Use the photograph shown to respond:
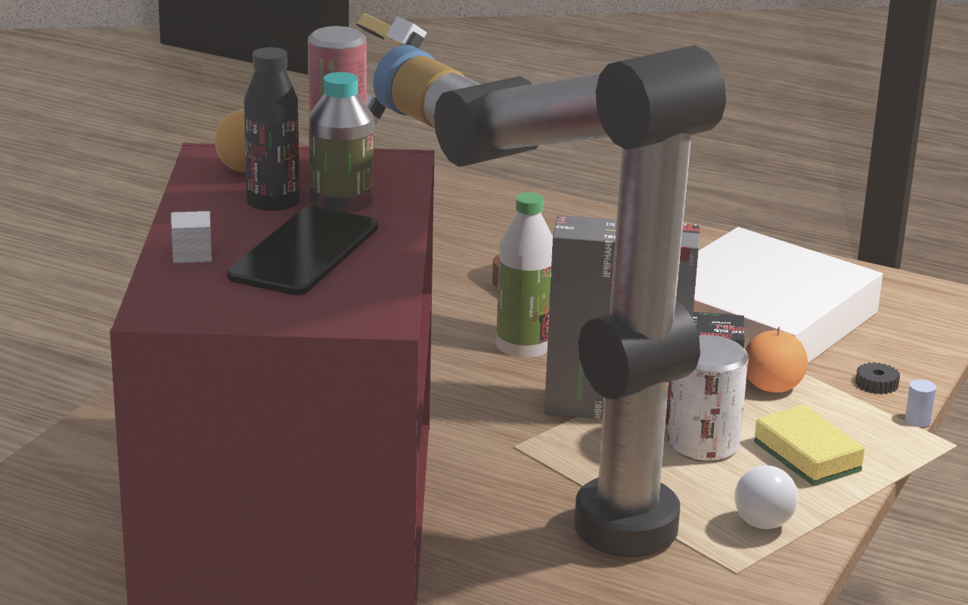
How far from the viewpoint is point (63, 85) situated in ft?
15.70

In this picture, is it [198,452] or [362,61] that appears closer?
[198,452]

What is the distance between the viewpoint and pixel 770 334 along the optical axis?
2113 mm

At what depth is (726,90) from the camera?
4.88m

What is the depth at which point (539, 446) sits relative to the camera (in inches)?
79.30

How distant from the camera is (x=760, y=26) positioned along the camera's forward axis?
17.478 ft

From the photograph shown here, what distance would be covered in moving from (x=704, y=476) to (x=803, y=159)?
261.8 cm

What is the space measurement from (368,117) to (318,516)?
36.3 centimetres

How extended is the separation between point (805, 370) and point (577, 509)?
1.245 feet

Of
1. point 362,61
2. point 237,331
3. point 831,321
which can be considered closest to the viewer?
point 237,331

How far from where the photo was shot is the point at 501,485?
76.74 inches

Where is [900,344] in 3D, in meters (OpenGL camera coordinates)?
(0.473, -0.048, -2.240)

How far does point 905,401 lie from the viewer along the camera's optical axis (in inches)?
83.58

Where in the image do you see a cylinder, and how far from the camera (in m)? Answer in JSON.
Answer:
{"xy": [920, 403], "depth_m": 2.059}

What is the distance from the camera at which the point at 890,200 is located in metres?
3.89

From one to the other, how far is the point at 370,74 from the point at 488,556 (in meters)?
3.19

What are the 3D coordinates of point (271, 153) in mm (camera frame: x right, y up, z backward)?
(-188, 132, -1744)

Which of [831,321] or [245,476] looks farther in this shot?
[831,321]

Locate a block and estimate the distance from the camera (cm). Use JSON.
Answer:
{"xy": [191, 237], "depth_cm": 166.0}
